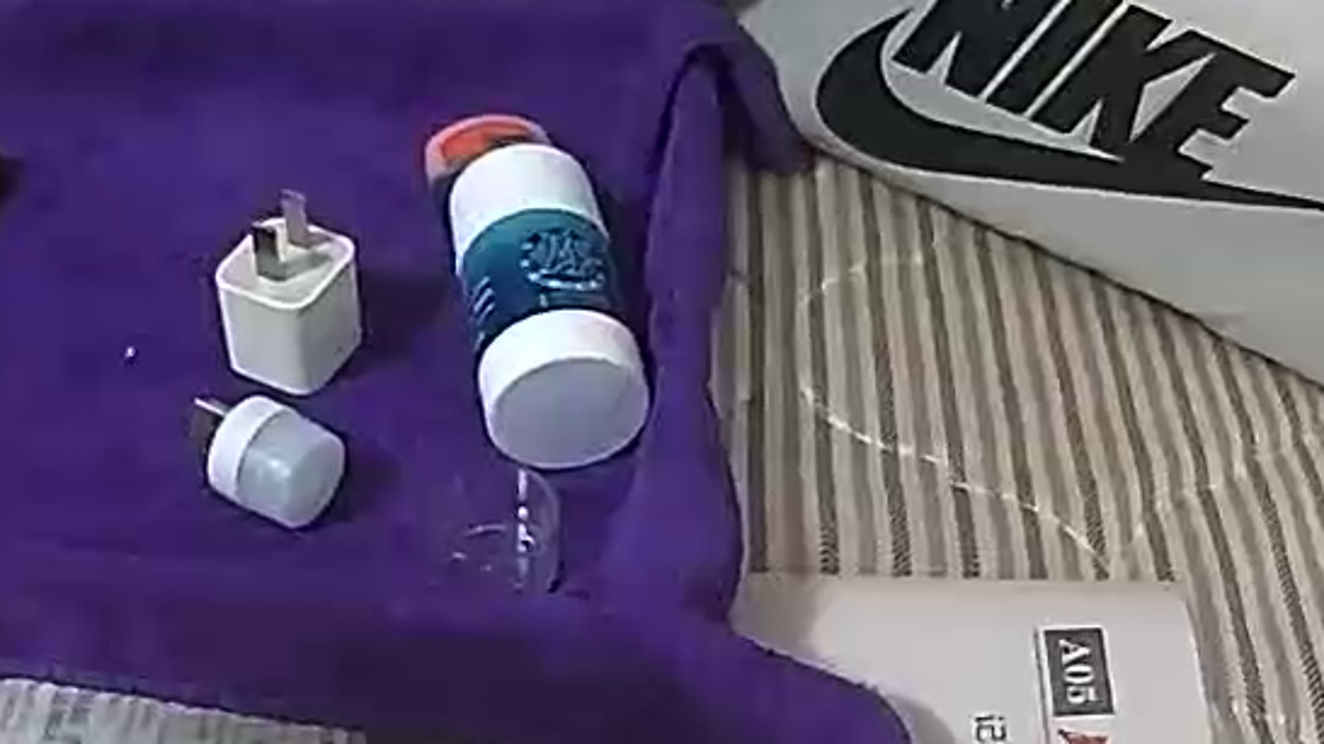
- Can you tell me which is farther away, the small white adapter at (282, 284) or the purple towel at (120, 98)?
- The purple towel
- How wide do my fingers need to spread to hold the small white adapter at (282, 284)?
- 0.038 metres
